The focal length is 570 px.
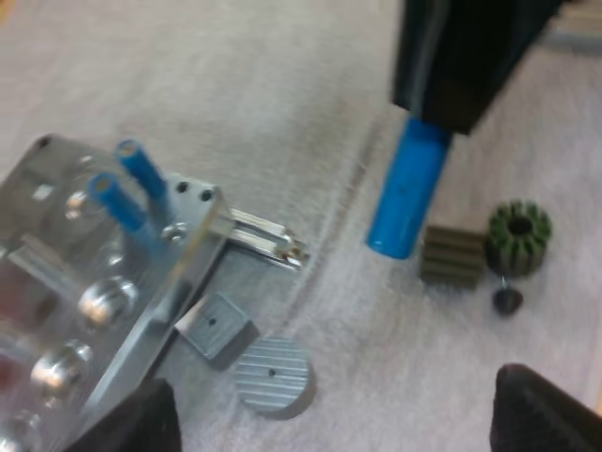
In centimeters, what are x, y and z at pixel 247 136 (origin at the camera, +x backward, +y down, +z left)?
(-51.8, -9.1, 5.9)

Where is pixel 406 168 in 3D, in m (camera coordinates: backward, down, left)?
(-0.192, -0.023, -0.031)

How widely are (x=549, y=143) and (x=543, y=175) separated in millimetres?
31

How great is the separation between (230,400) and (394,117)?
268 mm

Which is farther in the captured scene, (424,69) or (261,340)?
(261,340)

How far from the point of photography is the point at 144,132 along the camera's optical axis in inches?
21.44

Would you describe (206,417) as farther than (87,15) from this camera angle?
No

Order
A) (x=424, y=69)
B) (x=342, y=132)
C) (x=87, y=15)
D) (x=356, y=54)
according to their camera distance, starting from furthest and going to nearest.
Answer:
1. (x=87, y=15)
2. (x=356, y=54)
3. (x=342, y=132)
4. (x=424, y=69)

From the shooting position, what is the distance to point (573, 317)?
15.15 inches

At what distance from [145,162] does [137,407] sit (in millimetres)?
342

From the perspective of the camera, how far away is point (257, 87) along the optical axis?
1.786 feet

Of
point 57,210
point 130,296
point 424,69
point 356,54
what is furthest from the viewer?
point 356,54

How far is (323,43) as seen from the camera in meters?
0.554

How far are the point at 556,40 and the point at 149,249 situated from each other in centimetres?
37.6

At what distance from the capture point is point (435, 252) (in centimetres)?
39.1

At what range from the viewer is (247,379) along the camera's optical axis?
377mm

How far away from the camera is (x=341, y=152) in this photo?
0.488 m

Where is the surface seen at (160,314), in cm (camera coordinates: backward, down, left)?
(-39.7, 5.4, 10.5)

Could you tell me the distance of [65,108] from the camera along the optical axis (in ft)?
1.909

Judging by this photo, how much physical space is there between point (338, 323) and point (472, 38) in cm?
28.9

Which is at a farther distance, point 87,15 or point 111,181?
point 87,15

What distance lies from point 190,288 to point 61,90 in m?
0.310

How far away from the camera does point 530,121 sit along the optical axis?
46.5 centimetres
